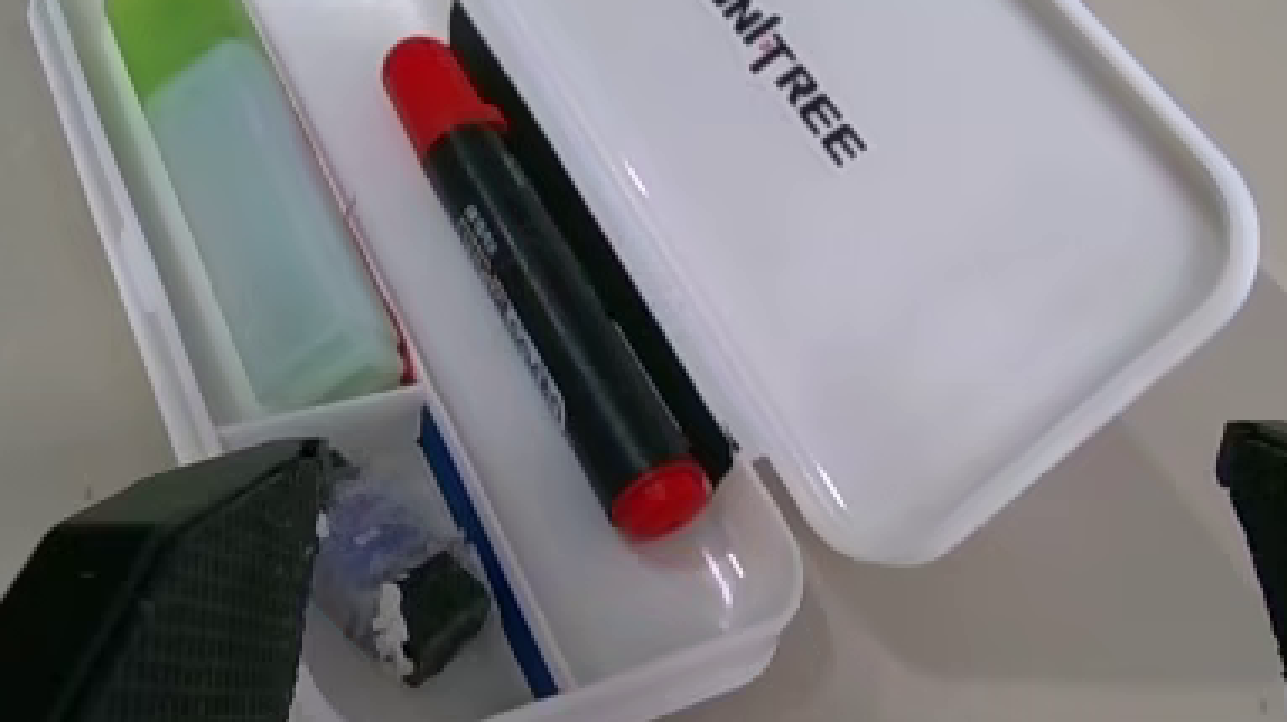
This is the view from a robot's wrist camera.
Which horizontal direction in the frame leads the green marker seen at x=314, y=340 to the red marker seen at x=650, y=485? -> right
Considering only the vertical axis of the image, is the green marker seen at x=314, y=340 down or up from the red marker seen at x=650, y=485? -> up
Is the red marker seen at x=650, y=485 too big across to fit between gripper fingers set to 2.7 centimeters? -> nope
